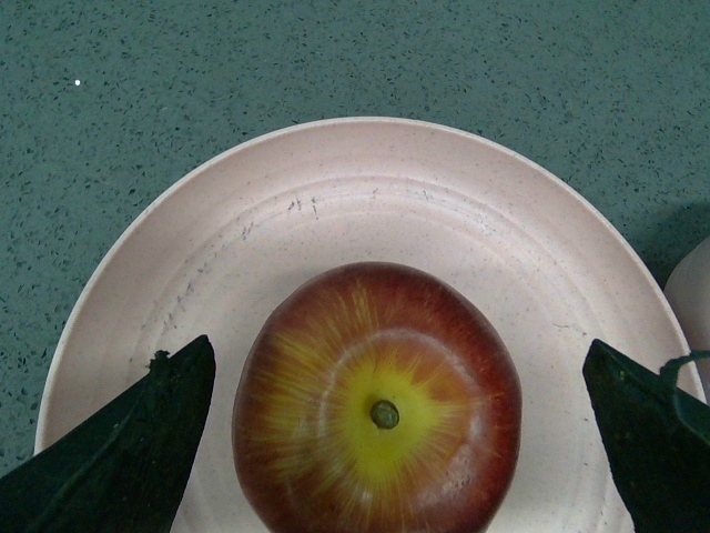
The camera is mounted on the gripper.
**Question:** Pixel 353,253 or pixel 563,168, which one's closer?
**Answer:** pixel 353,253

**Question:** Determine whether pixel 541,415 is positioned at a distance of less than 11 cm from the camera. Yes or no?
**Answer:** no

**Question:** Give the depth of pixel 673,162 relative to the camera. Answer in cm.
**Answer:** approximately 23 cm

**Question:** Does pixel 322,403 sit beyond the 3.9 cm mark from the camera? Yes or no?
**Answer:** yes

**Question:** Pixel 485,58 or pixel 305,486: which one is nearer the camera?
**Answer:** pixel 305,486

**Question:** I need the actual distance from pixel 485,58 to pixel 322,403, not the on-screen one. Answer in cm.
**Answer:** approximately 22 cm

**Question:** Tell me how far it is between pixel 353,253 and pixel 673,162. Answer in cm.
**Answer:** approximately 18 cm

